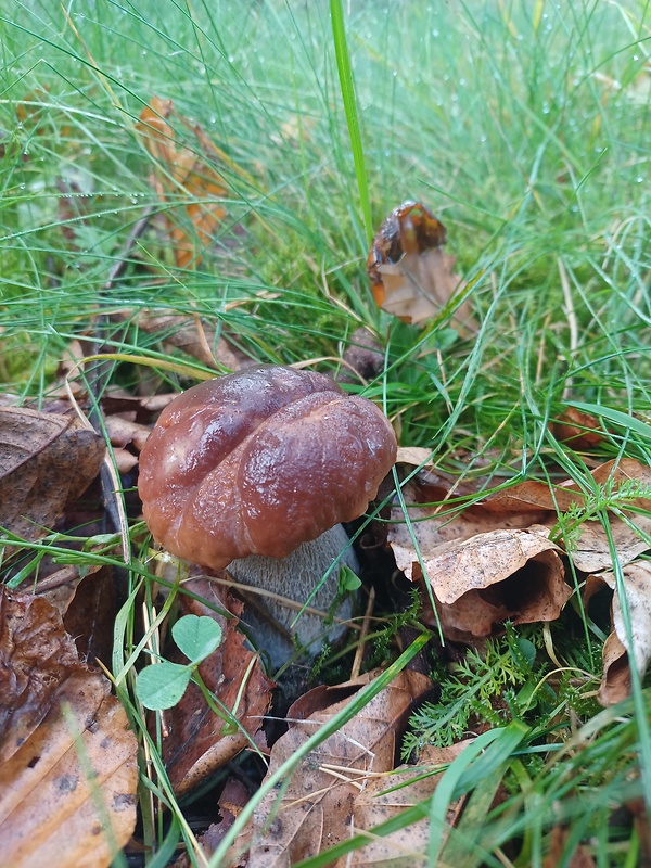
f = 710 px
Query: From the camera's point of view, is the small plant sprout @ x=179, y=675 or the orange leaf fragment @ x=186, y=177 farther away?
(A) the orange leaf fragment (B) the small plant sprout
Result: A
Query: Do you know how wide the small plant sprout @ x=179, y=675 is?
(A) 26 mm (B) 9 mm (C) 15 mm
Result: A
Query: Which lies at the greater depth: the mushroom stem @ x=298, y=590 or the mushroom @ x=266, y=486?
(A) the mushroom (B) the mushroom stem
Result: B
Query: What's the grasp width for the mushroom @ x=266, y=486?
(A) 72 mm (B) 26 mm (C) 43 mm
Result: A
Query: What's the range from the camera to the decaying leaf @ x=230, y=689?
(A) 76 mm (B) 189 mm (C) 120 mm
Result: B
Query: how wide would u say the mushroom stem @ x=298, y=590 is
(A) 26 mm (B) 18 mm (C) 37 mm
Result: C
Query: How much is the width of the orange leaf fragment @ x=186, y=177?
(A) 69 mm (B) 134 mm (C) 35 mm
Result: C
